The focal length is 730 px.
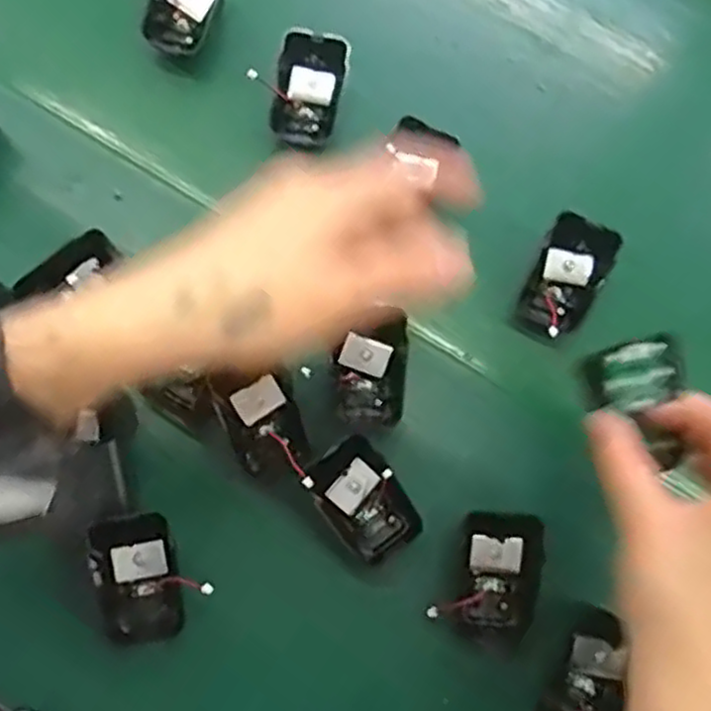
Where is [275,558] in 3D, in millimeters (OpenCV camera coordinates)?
(-45, 115, 411)

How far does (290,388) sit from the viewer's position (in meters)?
0.41

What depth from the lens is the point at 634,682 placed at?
11.93 inches

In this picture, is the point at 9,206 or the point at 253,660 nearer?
the point at 253,660

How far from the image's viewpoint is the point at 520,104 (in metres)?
0.53

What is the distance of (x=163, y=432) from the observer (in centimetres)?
42.8

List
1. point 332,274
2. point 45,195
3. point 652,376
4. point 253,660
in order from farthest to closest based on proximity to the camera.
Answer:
point 45,195 > point 253,660 > point 652,376 > point 332,274

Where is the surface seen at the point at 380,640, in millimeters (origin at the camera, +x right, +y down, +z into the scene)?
(14, 158, 402)

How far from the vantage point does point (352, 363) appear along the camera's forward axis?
42.1cm

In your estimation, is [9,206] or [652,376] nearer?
[652,376]

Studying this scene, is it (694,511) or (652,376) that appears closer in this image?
(694,511)

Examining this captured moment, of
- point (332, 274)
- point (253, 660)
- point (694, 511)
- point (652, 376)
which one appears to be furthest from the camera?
point (253, 660)

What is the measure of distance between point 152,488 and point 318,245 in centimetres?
20.0

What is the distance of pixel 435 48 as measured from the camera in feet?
1.72

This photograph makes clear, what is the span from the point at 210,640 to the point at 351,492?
112 mm

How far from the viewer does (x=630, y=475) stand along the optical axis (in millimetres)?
327

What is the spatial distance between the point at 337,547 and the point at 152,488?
0.11 metres

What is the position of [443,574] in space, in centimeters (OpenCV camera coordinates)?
(4.9, 12.2, 40.4)

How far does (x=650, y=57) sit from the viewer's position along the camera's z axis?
1.701 ft

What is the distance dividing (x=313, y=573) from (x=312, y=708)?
70 mm

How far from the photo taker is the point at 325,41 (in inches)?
18.43

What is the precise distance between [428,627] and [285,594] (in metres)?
0.08

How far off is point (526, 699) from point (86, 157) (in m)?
0.41
